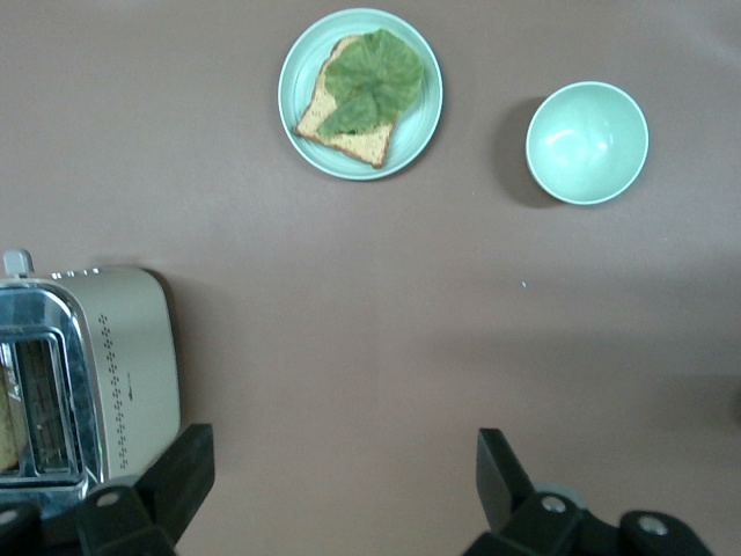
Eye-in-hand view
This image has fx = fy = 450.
Is the breadth of the light-blue tapered plastic cup smaller than 0.075 metres?
Options: No | Yes
-> No
